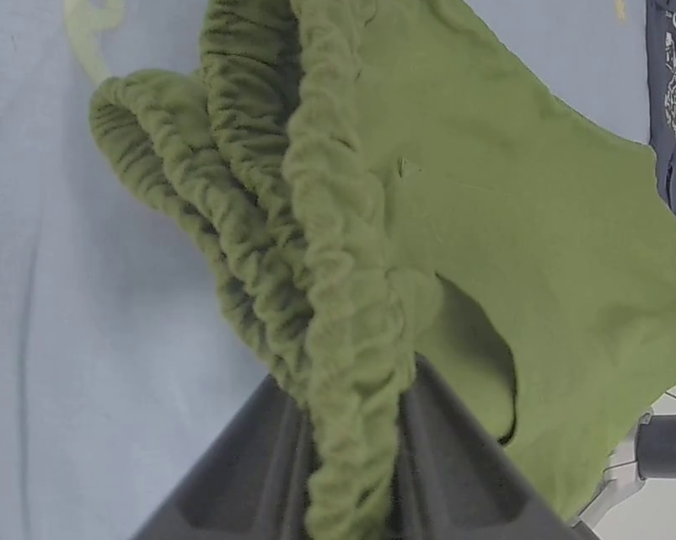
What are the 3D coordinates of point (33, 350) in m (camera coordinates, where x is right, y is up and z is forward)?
(-0.105, -0.034, 0.138)

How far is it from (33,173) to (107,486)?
127 mm

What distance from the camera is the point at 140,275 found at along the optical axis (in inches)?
6.08

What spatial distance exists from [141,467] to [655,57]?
26.30 inches

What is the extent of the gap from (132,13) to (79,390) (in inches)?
5.41

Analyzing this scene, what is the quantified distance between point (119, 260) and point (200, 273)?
0.032 m

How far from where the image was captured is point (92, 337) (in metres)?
0.150

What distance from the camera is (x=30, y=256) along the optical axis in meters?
0.130

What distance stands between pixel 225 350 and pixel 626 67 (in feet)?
1.617

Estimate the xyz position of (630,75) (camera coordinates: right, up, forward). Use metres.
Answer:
(0.338, 0.202, 0.402)

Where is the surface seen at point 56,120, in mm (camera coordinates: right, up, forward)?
(-93, 43, 122)

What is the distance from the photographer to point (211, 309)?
175mm

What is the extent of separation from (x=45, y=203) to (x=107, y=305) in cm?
4.2

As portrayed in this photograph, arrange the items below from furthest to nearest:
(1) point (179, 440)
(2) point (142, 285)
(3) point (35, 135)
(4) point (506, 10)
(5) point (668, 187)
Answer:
(5) point (668, 187), (4) point (506, 10), (1) point (179, 440), (2) point (142, 285), (3) point (35, 135)

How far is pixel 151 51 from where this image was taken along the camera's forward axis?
0.132m

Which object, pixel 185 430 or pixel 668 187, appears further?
pixel 668 187

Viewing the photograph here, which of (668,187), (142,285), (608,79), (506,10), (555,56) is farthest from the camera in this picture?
(668,187)

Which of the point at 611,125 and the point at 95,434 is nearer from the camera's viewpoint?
the point at 95,434

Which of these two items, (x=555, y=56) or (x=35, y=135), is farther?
(x=555, y=56)

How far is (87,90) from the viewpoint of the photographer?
0.124 metres

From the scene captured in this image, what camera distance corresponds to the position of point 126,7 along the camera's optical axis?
122mm

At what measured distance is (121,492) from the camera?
0.172 meters

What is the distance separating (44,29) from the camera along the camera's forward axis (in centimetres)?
11.0
